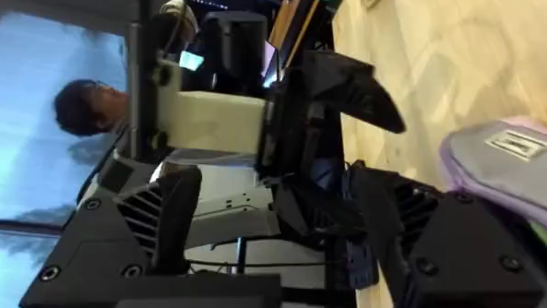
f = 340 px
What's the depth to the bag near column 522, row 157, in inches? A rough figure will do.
9in

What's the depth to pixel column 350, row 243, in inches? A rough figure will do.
22in

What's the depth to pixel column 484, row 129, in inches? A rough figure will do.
11in

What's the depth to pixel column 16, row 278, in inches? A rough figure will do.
69in

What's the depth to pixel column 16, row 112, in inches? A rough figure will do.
82in

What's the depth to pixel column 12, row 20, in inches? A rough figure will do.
91in

